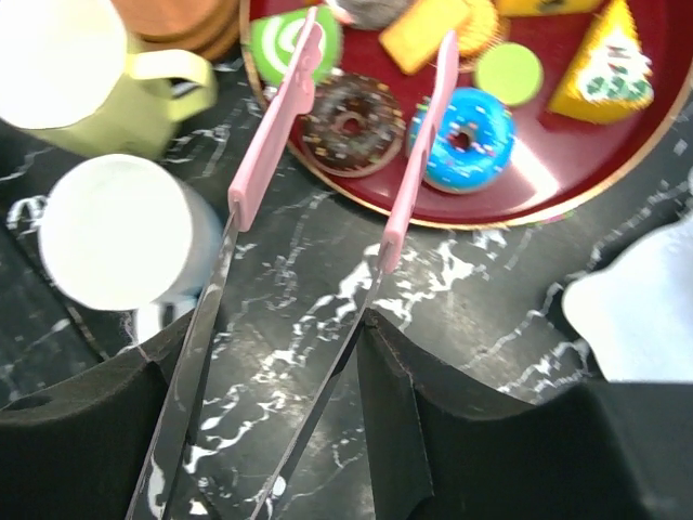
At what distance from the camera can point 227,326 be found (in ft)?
1.096

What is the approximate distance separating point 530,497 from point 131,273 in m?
0.248

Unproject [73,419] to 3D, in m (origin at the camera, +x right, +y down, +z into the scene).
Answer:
(-0.035, 0.021, 0.057)

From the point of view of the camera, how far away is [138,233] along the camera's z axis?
0.840ft

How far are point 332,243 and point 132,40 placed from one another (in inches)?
6.95

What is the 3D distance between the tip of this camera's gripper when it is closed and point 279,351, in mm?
192

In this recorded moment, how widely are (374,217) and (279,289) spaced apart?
0.085 metres

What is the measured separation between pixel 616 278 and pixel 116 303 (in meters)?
0.307

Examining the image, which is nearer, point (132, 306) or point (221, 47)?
point (132, 306)

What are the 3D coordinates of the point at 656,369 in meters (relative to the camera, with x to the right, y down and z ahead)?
(0.203, 0.072, 0.323)

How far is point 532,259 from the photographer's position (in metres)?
0.336

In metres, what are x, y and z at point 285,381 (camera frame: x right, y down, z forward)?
(-0.044, 0.087, 0.331)

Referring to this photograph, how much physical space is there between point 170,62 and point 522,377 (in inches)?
11.66

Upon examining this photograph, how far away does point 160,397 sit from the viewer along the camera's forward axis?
8.9 centimetres

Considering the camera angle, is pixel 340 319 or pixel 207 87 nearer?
pixel 207 87

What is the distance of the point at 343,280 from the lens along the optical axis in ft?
1.101

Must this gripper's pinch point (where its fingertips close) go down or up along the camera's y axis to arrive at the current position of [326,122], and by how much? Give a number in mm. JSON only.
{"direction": "up", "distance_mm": 109}

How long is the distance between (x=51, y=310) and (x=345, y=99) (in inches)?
10.53

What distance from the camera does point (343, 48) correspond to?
1.121 feet

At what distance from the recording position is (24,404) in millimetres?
71

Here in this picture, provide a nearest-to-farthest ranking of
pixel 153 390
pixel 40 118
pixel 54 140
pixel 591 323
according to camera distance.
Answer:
1. pixel 153 390
2. pixel 40 118
3. pixel 54 140
4. pixel 591 323

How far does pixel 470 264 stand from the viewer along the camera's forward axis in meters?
0.336

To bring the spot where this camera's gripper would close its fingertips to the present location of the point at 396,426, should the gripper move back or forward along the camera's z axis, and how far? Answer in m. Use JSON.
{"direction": "back", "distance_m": 0.063}

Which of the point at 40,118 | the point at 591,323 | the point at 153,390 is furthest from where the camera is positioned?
the point at 591,323

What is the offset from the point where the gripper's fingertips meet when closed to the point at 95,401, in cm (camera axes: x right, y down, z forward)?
(-1.9, 0.3, -7.7)

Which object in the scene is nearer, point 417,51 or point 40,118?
point 40,118

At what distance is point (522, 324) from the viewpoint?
0.333 m
